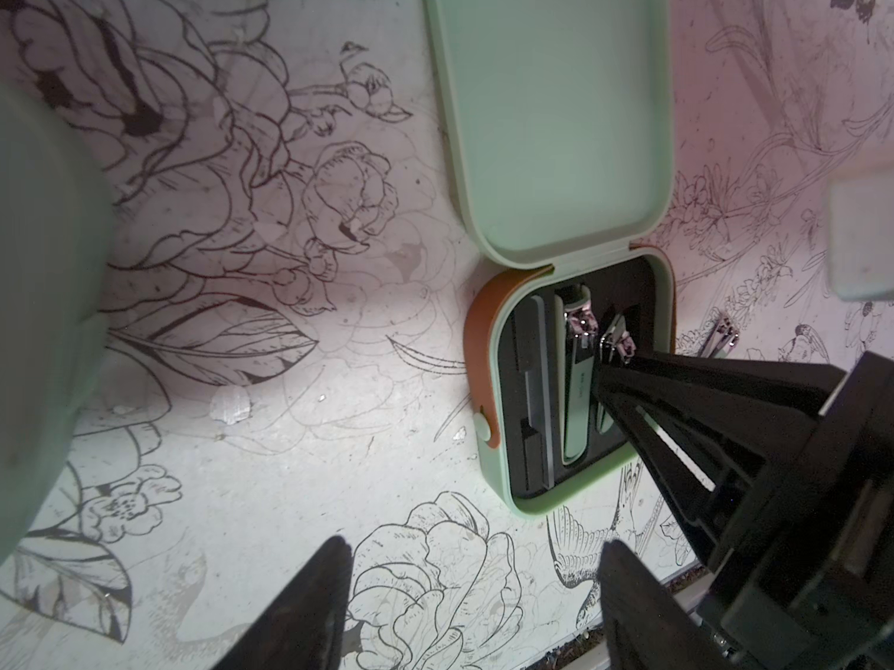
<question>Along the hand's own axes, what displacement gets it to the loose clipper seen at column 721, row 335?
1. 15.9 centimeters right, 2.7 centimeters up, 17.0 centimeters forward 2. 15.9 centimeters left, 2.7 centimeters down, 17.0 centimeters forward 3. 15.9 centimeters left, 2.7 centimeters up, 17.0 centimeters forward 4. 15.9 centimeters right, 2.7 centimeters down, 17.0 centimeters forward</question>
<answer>4</answer>
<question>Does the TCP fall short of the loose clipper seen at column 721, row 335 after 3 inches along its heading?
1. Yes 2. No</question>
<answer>1</answer>
